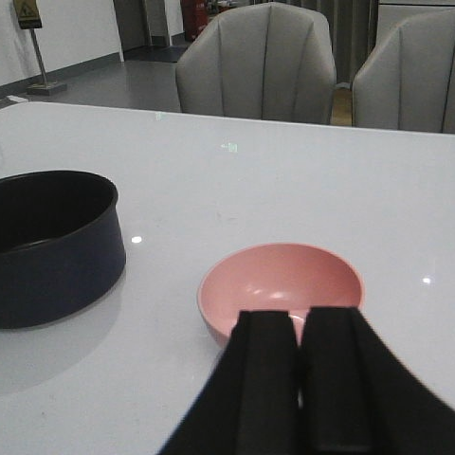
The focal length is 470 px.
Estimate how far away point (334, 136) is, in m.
0.86
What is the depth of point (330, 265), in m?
0.42
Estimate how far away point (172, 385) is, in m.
0.37
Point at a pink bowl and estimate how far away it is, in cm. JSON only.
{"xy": [287, 277], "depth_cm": 43.4}
